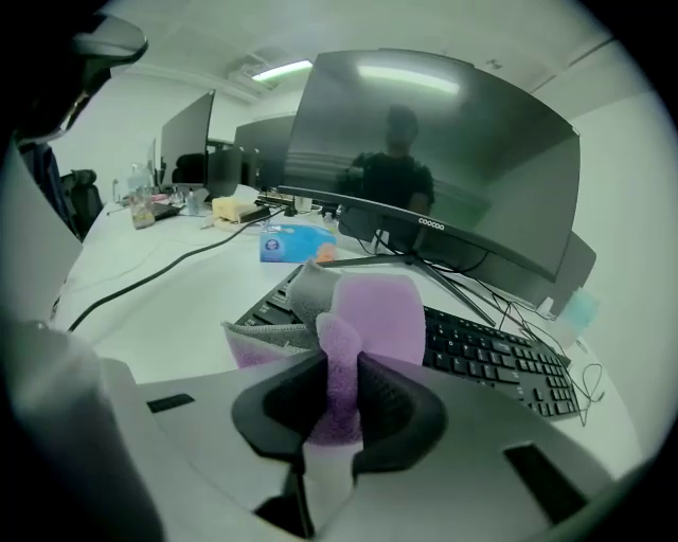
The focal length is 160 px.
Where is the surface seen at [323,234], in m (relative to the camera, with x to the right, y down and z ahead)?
(-0.038, -0.074, 0.294)

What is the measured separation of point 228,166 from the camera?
50.9 centimetres

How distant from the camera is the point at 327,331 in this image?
0.100 meters

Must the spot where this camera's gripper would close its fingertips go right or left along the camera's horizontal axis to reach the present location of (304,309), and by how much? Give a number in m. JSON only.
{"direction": "left", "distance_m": 0.025}

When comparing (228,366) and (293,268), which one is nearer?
(228,366)

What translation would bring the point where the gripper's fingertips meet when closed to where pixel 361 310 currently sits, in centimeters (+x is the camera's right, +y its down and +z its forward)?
(1.9, -2.7, 0.4)

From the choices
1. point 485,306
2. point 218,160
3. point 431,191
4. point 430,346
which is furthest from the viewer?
point 218,160

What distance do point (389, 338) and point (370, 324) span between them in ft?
0.057

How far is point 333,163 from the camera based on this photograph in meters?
0.265

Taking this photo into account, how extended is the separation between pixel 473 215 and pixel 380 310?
253 millimetres

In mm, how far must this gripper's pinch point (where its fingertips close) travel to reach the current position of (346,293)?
41

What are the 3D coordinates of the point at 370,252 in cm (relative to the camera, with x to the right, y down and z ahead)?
(6.5, -5.3, 39.2)

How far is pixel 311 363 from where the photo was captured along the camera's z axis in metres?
0.083

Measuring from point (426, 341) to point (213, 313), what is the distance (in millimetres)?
227

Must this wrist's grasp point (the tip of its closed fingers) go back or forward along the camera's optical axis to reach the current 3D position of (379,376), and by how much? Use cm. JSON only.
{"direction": "back", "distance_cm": 3.3}

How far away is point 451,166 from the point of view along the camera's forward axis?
0.684ft

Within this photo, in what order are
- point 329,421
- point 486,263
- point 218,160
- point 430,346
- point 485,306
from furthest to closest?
1. point 218,160
2. point 486,263
3. point 485,306
4. point 430,346
5. point 329,421

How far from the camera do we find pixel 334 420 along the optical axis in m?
0.089

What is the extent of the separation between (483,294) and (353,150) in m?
0.431

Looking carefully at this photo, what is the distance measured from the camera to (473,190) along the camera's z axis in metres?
0.209

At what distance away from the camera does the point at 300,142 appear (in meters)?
0.269

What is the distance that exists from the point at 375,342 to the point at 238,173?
735 millimetres

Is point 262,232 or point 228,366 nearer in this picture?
point 228,366

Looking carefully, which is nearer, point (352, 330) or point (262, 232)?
point (352, 330)

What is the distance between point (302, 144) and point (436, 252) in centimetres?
39.9

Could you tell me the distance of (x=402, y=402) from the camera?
0.186ft

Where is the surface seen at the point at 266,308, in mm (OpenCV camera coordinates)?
(-76, 34, 147)
